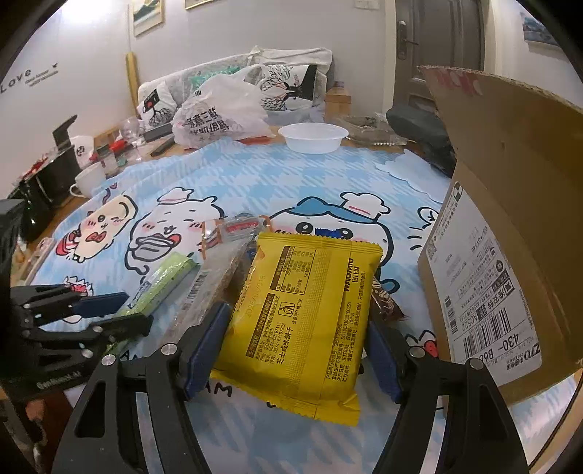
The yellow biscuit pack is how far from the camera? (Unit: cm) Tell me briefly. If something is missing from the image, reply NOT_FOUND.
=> About 10.3 cm.
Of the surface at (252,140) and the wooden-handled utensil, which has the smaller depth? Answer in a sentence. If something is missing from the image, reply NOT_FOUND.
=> NOT_FOUND
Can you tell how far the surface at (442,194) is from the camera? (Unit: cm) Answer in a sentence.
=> The depth is 29.0 cm.
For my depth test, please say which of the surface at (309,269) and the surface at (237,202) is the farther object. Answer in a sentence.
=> The surface at (237,202) is farther.
